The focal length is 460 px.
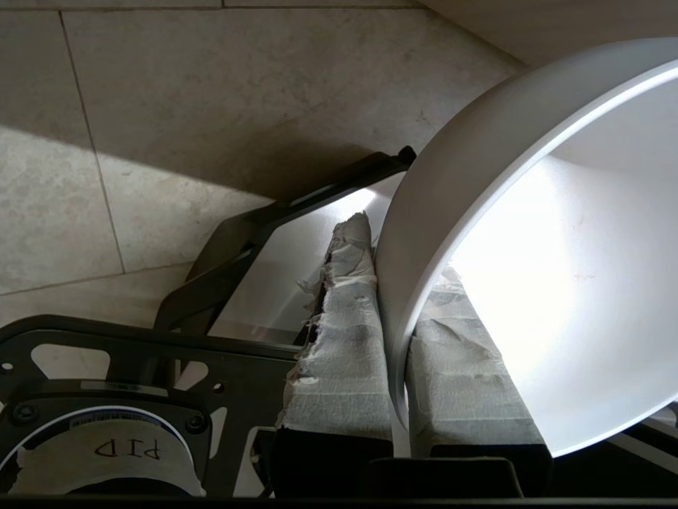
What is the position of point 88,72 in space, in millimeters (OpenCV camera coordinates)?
(-300, -218, 551)

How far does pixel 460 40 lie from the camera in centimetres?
69.7

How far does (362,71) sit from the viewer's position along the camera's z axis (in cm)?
66.4

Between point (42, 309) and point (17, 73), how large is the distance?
30.1cm

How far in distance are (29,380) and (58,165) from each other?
0.433 m

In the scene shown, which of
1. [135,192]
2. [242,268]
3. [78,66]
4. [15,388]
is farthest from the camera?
[135,192]

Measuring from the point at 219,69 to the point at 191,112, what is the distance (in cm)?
6.6

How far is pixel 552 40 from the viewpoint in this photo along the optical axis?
566mm

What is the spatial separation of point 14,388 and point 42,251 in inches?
17.39

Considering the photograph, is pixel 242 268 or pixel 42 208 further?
pixel 42 208

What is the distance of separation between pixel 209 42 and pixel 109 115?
0.512 feet

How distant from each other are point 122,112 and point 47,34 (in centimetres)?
10.7

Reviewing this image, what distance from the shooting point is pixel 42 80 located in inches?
21.19

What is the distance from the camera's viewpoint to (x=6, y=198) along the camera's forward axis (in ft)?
1.863

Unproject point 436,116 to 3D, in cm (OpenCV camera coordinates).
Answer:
(15.4, -21.9, 73.1)

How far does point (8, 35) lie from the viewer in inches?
20.17

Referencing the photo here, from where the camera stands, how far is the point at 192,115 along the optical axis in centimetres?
60.8

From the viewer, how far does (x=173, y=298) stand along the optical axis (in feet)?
1.532

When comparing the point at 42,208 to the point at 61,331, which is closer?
the point at 61,331

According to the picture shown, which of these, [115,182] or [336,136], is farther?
[336,136]

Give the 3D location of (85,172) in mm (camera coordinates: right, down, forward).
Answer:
(-325, -104, 589)

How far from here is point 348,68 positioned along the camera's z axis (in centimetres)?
65.5

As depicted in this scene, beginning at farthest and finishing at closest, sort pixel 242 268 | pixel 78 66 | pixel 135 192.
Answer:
pixel 135 192
pixel 78 66
pixel 242 268
